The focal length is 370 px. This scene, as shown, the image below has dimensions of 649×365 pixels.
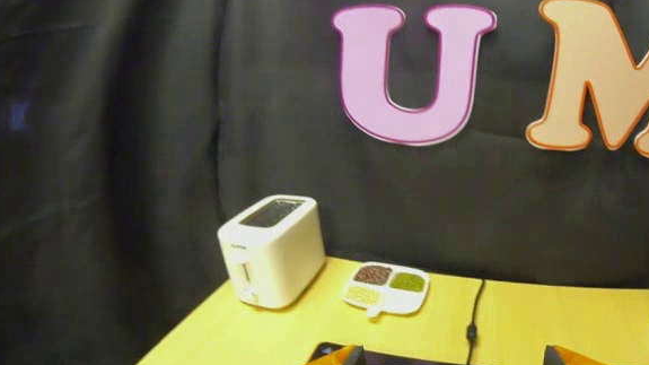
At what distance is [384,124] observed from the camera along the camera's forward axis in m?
0.628

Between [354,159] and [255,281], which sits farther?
[354,159]

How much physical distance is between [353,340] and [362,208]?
0.295 meters

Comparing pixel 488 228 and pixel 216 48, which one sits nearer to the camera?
pixel 488 228

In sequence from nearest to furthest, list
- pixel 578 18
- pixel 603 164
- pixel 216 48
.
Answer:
pixel 578 18, pixel 603 164, pixel 216 48

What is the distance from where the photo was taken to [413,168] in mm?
635

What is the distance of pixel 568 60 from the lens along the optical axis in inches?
17.33

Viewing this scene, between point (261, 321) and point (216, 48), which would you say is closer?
point (261, 321)

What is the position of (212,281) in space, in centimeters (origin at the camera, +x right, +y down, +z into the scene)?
(-28.8, 25.9, 82.8)

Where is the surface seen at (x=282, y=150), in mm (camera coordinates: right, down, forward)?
(-89, -72, 744)

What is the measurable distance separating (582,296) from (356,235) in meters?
0.494

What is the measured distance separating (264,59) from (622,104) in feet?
2.197

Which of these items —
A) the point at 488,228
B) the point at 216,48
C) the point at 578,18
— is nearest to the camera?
the point at 578,18

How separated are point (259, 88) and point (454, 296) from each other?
23.74 inches

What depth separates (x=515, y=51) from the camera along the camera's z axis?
48.3 centimetres

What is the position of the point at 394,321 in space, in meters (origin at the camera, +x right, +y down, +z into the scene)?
(0.105, 0.267, 0.565)

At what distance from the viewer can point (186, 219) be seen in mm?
771

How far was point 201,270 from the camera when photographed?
2.649 ft

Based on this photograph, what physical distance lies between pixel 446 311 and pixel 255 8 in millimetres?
769

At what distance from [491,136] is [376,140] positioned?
206mm

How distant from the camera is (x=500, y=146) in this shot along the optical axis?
549 millimetres

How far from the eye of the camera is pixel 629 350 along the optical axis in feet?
1.220

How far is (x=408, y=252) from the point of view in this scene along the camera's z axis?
71.1 cm
